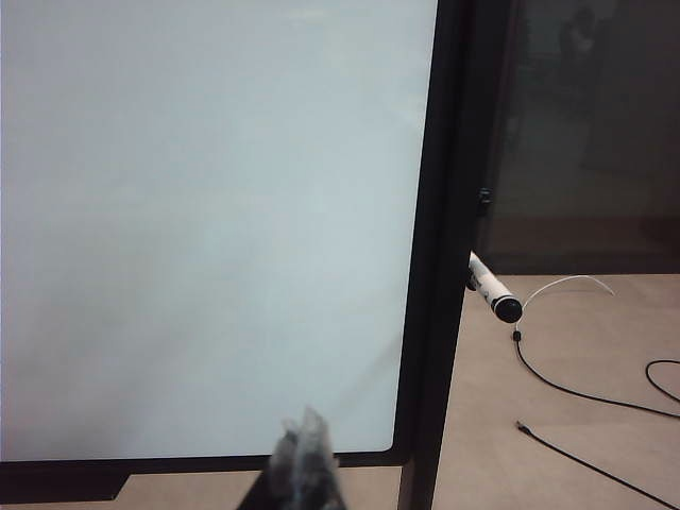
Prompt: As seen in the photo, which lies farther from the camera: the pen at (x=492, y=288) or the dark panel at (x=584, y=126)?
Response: the dark panel

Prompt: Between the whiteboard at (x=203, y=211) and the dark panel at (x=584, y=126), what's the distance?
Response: 193.2 cm

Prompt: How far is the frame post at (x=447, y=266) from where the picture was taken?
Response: 31.5 cm

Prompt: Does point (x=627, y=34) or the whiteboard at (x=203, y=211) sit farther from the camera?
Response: point (x=627, y=34)

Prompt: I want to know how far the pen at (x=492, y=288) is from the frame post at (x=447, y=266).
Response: 3.5 cm

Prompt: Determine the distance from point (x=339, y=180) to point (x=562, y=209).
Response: 195.9 cm

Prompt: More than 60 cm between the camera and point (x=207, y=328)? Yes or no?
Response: no

